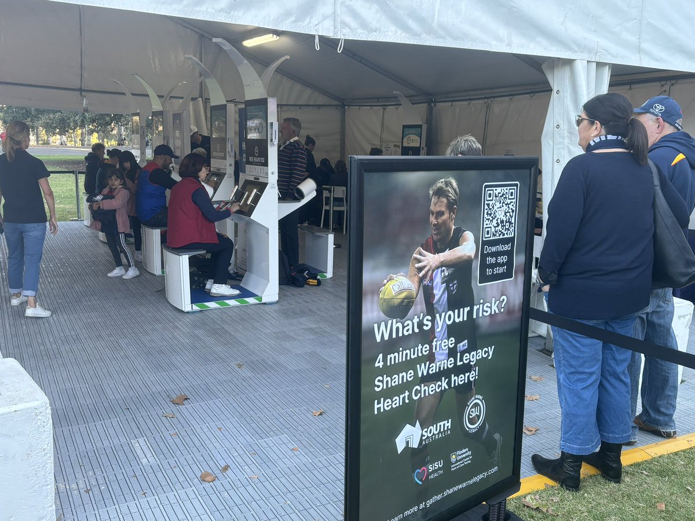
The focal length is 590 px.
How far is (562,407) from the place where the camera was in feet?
9.20

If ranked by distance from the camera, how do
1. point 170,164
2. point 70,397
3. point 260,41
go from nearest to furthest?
point 70,397 < point 170,164 < point 260,41

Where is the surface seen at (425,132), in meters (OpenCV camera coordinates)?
(1.45, -2.36, 10.99)

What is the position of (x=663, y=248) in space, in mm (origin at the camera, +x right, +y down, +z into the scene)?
(1399, -55, 2633)

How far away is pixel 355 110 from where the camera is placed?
1273 cm

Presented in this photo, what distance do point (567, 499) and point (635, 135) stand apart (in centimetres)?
164

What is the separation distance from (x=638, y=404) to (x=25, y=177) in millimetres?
4957

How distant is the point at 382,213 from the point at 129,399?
8.75ft

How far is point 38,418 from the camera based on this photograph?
1.79 metres

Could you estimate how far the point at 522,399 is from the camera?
2.27m

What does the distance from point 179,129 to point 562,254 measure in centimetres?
725

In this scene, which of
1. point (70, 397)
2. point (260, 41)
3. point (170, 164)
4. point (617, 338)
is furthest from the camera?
point (260, 41)

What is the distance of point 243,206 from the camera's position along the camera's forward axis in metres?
5.86

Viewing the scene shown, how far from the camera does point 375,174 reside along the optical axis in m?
1.60

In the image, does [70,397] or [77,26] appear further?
[77,26]

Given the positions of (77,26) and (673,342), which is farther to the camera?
(77,26)

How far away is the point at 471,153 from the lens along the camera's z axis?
3.86 m

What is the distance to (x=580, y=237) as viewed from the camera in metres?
2.58

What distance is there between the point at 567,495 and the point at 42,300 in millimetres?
5088

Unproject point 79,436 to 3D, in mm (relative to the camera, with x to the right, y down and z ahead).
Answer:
(-1426, 939, 3166)

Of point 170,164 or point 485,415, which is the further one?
point 170,164

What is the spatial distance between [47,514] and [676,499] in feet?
8.55

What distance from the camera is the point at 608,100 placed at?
2561 millimetres
